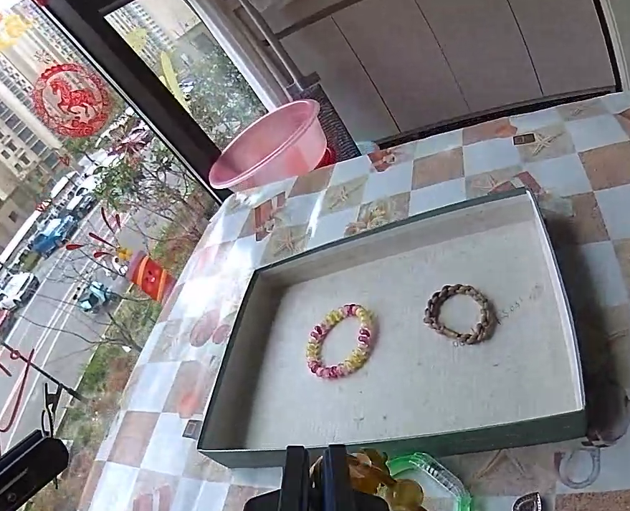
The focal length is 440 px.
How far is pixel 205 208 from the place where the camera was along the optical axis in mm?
1422

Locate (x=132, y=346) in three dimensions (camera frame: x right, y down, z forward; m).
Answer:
(-0.488, 0.226, 1.087)

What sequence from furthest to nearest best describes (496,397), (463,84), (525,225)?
(463,84) > (525,225) > (496,397)

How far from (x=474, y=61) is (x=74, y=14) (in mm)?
1282

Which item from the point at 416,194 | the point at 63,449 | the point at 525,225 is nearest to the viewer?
the point at 63,449

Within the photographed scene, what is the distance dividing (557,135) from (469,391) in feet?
1.043

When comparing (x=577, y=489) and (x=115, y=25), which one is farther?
(x=115, y=25)

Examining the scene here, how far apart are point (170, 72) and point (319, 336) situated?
129.9cm

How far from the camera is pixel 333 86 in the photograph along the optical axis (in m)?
1.594

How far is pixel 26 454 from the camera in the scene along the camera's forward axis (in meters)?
0.162

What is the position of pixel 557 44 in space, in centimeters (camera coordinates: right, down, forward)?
(80.0, -76.6, 121.1)

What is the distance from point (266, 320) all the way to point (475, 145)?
12.28 inches

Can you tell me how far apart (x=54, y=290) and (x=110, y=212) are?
0.274 m

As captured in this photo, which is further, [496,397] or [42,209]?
[42,209]

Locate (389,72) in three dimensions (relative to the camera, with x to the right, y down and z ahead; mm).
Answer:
(265, -679, 1501)

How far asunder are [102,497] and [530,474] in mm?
417

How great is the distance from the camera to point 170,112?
1.274 meters

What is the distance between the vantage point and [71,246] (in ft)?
3.266

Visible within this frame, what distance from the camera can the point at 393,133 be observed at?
1698 millimetres

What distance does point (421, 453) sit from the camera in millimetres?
248

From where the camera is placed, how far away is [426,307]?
13.43 inches

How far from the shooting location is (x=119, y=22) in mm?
1169

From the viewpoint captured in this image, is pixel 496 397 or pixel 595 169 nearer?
pixel 496 397
